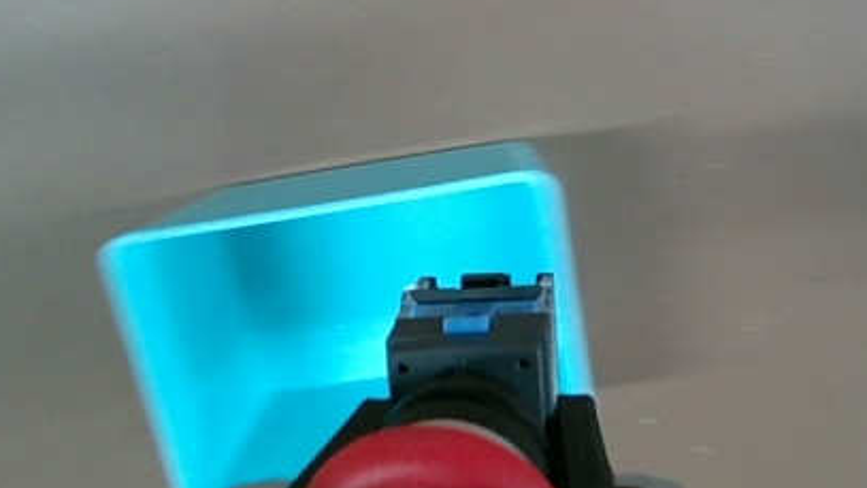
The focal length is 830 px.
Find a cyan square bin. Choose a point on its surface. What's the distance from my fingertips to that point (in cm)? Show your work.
Where the fingertips would meet: pixel (474, 440), depth ~ 16.4 cm
Cyan square bin: pixel (256, 299), depth ~ 33.9 cm
Forward = object depth - fingertip depth = 33.9 - 16.4 = 17.5 cm
Right of the fingertips ~ -10.1 cm
Down from the fingertips ~ 0.8 cm
Straight-line distance = sqrt(forward**2 + right**2 + down**2) = sqrt(17.5**2 + (-10.1)**2 + 0.8**2) = 20.2 cm
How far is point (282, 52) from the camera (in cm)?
31.6
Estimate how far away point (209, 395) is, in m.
0.305
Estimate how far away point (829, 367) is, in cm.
35.0
